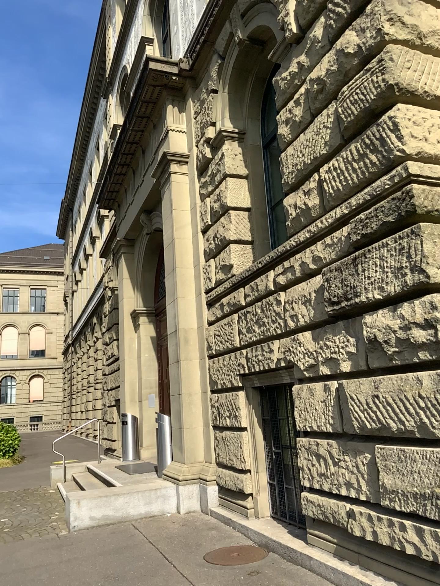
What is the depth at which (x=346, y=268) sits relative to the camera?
4164mm

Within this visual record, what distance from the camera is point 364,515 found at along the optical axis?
3846mm

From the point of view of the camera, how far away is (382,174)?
12.9 ft

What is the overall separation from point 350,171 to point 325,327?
1.41 m

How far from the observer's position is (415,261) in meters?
3.46

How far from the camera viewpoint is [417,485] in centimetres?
329

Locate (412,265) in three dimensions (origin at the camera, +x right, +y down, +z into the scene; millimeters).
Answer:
(1376, -151, 3484)

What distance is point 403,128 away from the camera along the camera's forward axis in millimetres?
3773

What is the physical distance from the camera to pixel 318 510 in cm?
444

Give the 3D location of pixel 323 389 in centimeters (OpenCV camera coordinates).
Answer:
(95, 94, 447)

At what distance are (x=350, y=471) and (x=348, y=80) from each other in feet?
10.9

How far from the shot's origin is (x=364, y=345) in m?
3.96

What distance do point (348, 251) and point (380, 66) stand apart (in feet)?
4.99

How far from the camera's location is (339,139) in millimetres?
4469

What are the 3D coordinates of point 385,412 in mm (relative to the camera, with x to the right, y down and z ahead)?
(1231, 930, 3633)
